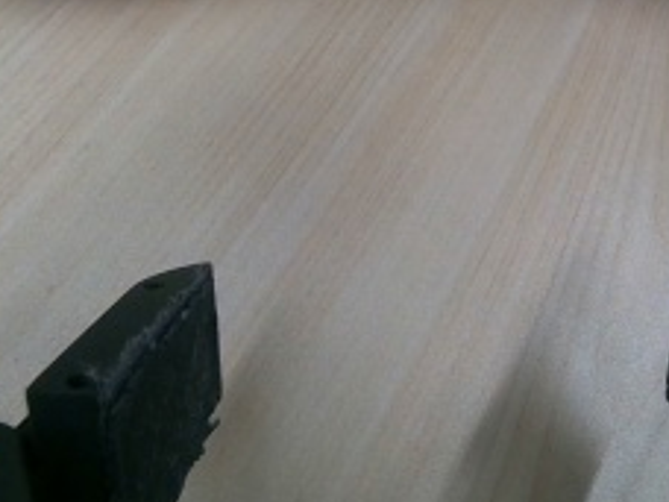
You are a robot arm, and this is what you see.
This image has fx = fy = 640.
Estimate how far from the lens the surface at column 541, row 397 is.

I'd say 0.116 metres.

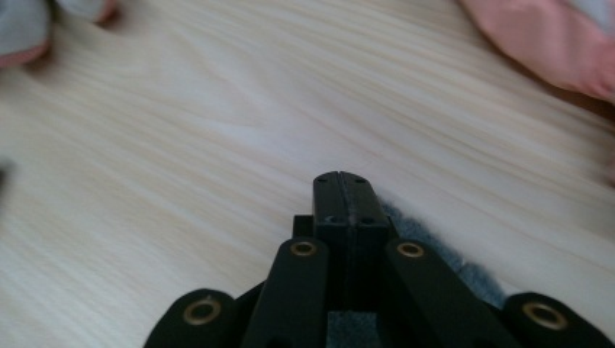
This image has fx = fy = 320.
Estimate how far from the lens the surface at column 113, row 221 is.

I'd say 0.122 metres.

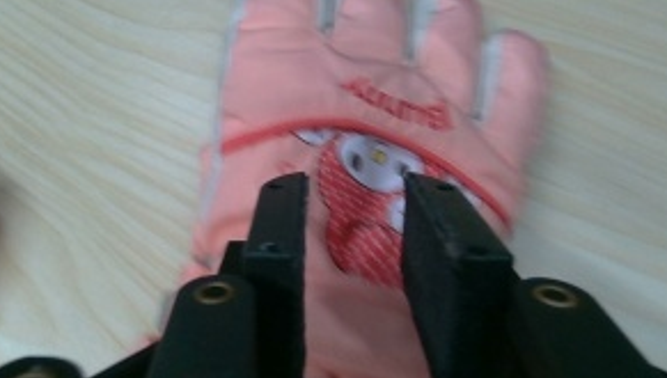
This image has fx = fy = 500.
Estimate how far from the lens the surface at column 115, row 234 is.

I'd say 0.178 metres.

